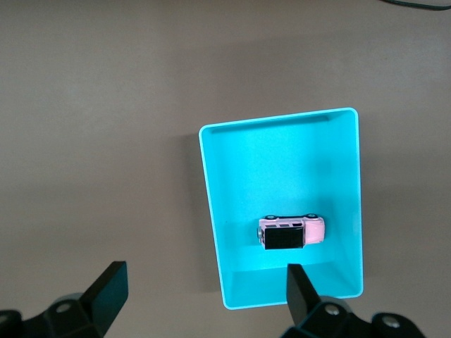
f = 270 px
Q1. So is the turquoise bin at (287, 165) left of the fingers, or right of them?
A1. right

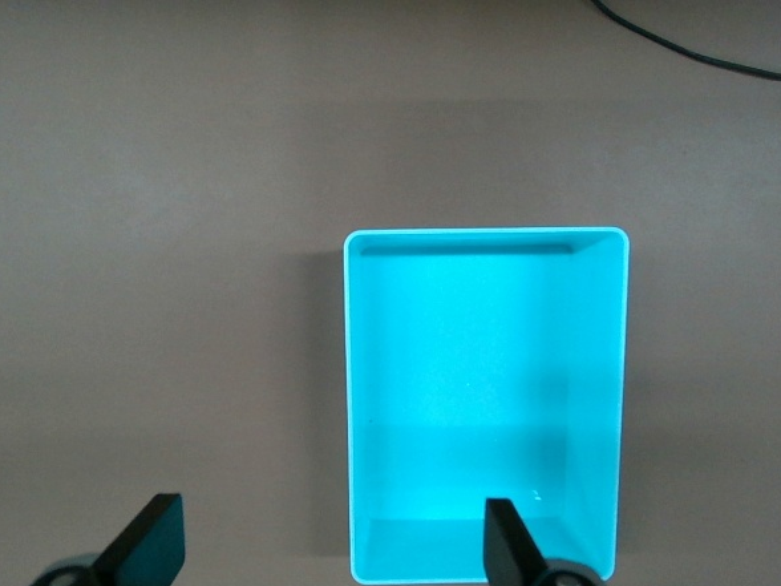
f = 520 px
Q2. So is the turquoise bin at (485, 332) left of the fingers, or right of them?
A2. right

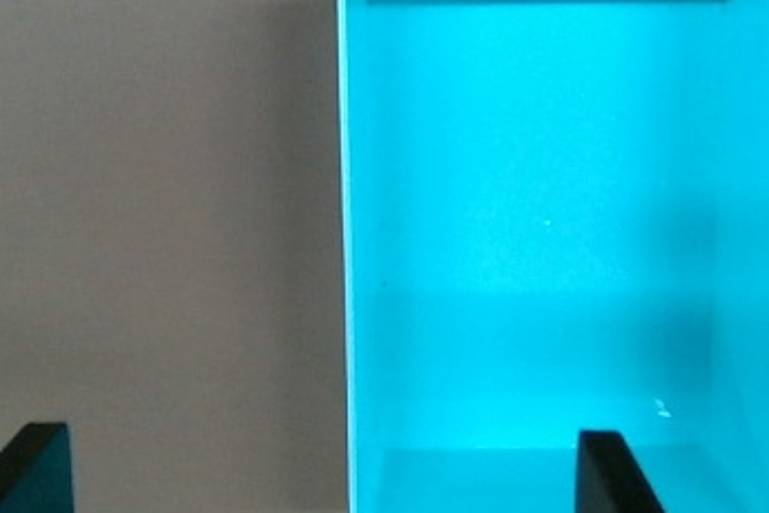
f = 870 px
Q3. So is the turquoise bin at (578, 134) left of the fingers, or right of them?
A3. right

